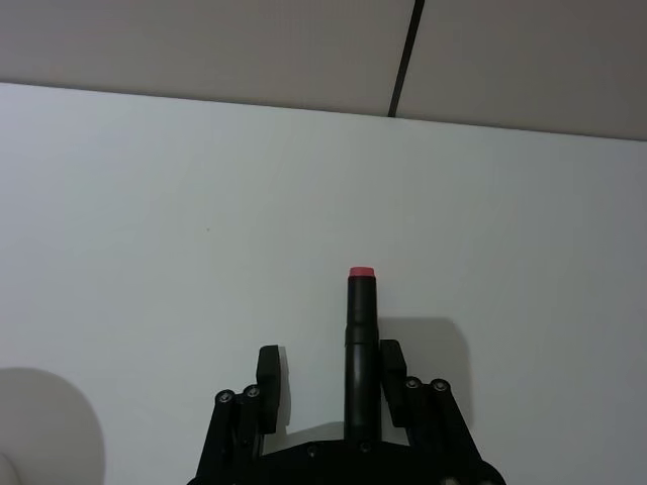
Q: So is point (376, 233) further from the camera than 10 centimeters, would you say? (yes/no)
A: Yes.
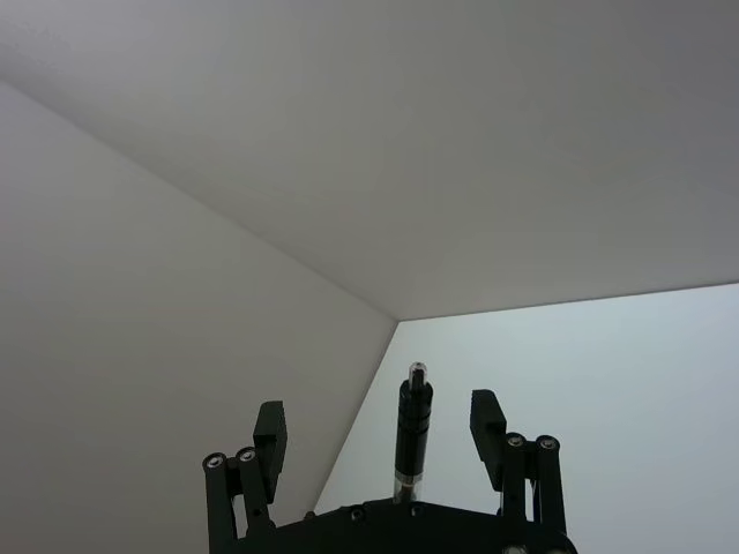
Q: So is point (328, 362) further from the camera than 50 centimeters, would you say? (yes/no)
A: Yes.
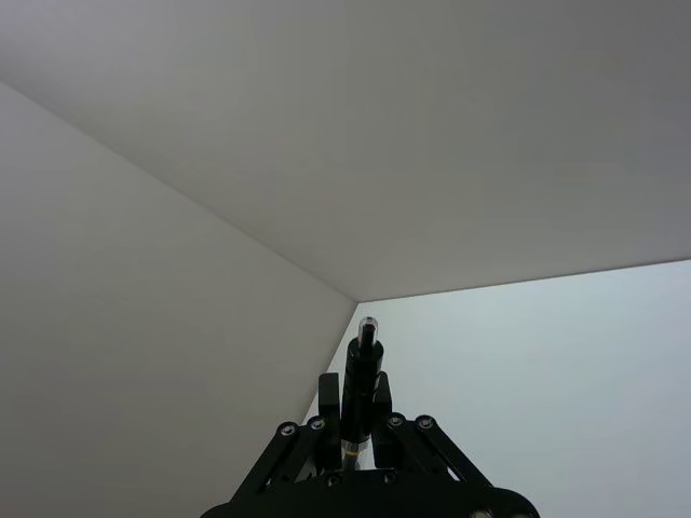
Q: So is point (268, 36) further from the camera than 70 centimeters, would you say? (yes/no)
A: No.
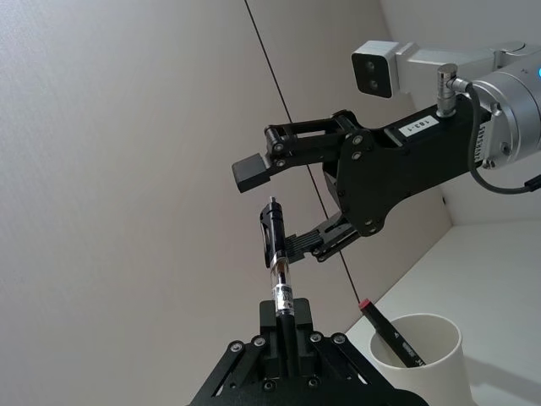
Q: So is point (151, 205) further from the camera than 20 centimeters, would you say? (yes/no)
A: Yes.
